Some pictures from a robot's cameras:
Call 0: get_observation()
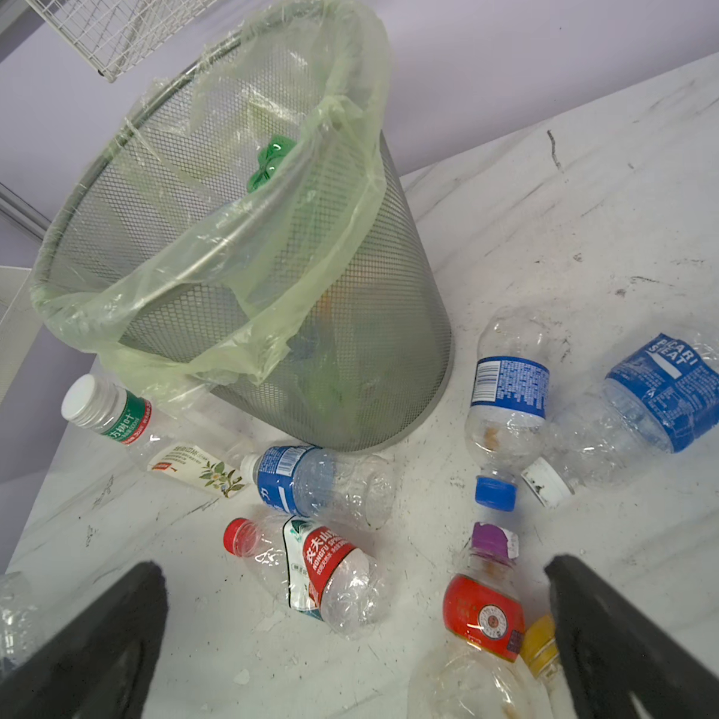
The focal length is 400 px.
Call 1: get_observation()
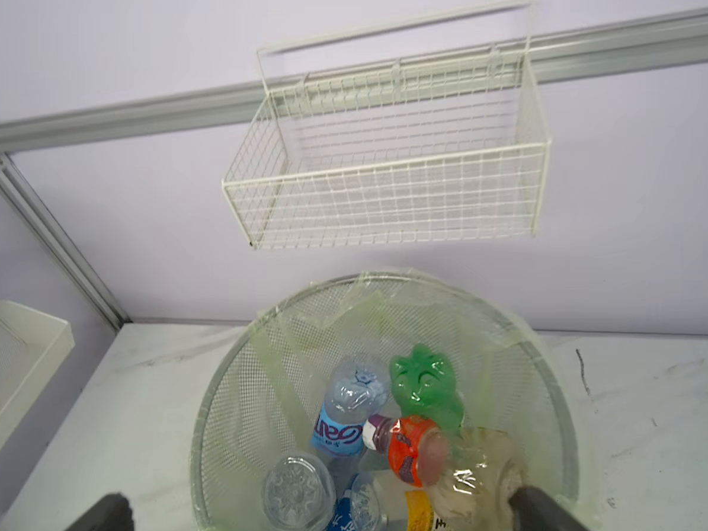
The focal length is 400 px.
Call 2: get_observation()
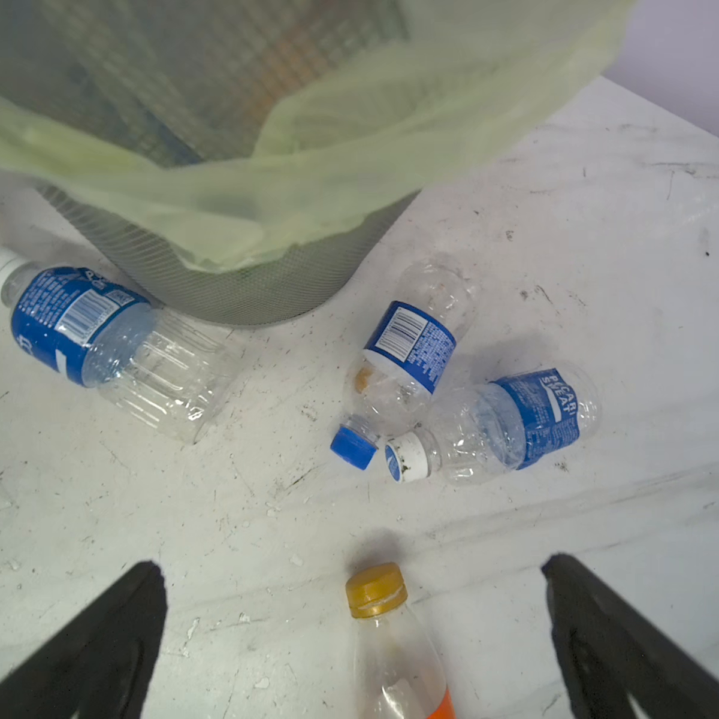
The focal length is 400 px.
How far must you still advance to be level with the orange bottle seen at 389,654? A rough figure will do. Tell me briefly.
Approximately 0.10 meters.

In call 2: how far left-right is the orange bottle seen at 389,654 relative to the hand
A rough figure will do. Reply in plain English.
0.03 meters right to line up with the orange bottle seen at 389,654.

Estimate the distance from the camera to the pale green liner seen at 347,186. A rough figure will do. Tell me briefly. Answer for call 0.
Roughly 0.20 meters from the viewpoint.

